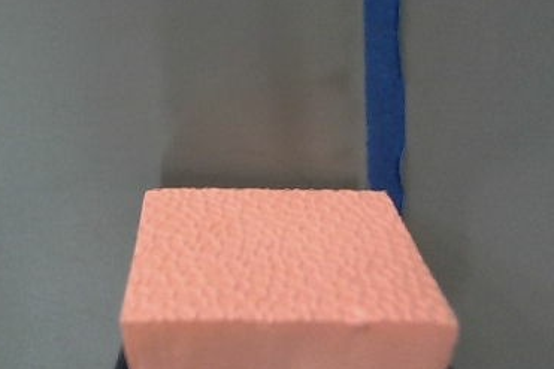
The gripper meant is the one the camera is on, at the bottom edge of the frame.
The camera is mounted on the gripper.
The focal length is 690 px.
the orange block at x=290, y=327 offset above or below gripper aim (wrist camera) (centimeters):
2.6 up
